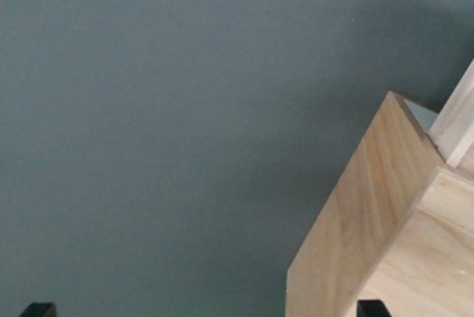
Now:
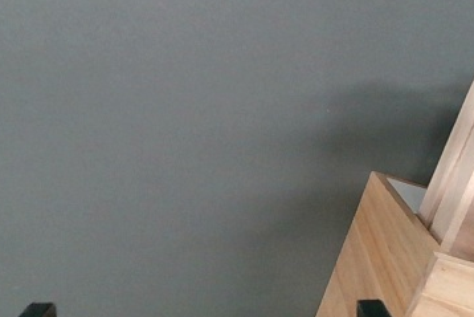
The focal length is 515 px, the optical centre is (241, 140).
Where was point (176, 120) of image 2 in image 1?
[194, 9]
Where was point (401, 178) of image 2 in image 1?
[418, 101]
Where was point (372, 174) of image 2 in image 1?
[389, 93]
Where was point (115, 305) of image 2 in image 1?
[114, 192]
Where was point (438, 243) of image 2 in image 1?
[444, 160]
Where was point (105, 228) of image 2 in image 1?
[111, 114]
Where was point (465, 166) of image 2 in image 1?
out of view
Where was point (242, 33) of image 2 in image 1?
out of view
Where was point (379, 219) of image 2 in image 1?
[388, 137]
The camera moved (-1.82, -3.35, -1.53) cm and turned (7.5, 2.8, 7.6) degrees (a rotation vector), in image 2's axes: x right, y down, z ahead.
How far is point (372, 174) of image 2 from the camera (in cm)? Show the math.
Match in image 1: (389, 93)
Lens distortion: small
Without the rotation = (389, 93) rotated by (-7.5, -2.8, -7.6) degrees = (358, 143)
Shift in y = 143 − 174 = -31 px
Pixels from centre = 143 − 140 = 3 px
Depth = (focal length × move down − pixels from centre × move ahead) ÷ shift = (515 × (-3.35) − 3 × (-1.53)) ÷ (-31) = (-1725.25 − (-4.59)) ÷ (-31) = -1720.66 ÷ (-31) = 55.5 cm
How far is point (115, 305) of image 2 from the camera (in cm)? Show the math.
Match in image 1: (114, 192)
Lens distortion: small
Without the rotation = (114, 192) rotated by (-7.5, -2.8, -7.6) degrees = (96, 281)
Shift in y = 281 − 305 = -24 px
Pixels from centre = 281 − 140 = 141 px
Depth = (focal length × move down − pixels from centre × move ahead) ÷ shift = (515 × (-3.35) − 141 × (-1.53)) ÷ (-24) = (-1725.25 − (-215.73)) ÷ (-24) = -1509.52 ÷ (-24) = 62.9 cm
